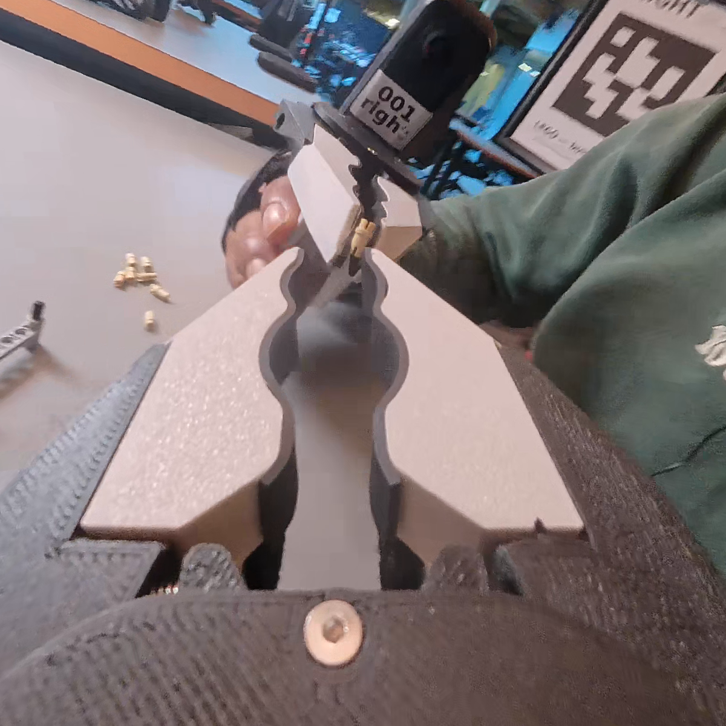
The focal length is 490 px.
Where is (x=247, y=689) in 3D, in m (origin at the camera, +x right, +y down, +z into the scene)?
(-0.011, 0.030, 0.050)

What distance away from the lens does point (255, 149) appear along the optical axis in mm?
642

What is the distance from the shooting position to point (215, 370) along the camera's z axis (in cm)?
8.9

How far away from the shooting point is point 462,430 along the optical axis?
8.1 centimetres

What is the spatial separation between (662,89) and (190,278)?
27.64 inches

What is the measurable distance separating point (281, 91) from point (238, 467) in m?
0.84

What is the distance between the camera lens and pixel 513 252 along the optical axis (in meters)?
0.44

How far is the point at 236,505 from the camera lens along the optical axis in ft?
0.23

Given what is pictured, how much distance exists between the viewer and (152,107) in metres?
0.57

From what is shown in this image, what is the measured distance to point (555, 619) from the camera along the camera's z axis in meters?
0.06

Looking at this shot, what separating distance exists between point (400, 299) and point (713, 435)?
0.741ft

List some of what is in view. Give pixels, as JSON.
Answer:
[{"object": "tan pin", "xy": [359, 235]}]

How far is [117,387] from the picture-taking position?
0.08 m

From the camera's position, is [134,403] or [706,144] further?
[706,144]

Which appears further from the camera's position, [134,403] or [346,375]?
[346,375]

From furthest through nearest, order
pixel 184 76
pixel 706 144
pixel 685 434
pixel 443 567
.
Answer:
pixel 184 76, pixel 706 144, pixel 685 434, pixel 443 567

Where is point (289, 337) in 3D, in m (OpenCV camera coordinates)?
(-0.016, -0.006, 0.104)

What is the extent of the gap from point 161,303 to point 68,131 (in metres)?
0.26
